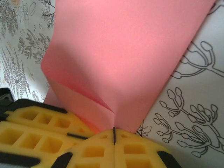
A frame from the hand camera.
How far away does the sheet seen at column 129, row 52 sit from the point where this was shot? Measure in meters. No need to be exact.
0.07 meters
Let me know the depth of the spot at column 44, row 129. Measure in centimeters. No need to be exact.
9 centimeters
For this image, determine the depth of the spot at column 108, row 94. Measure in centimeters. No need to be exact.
9 centimeters
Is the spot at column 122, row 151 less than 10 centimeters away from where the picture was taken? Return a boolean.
true
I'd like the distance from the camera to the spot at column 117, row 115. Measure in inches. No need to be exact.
3 inches
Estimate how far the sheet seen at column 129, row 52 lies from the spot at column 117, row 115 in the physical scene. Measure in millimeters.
41 millimeters
